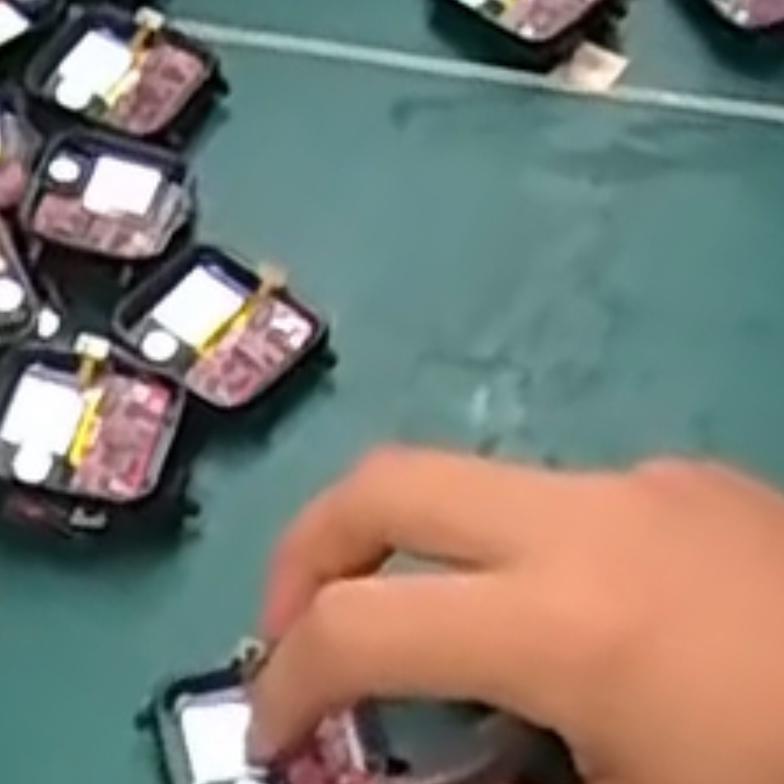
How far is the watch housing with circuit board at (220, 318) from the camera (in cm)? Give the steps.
Opposite edges: (158, 268), (288, 385)
Actual size ≈ 4.0 cm
Size in pixels = √((288 − 158)² + (385 − 268)²) = 175 px
Focal length ≈ 2010 px
Distance = focal length × actual size / size in pixels = 2010 × 4.0 / 175 = 45.9 cm
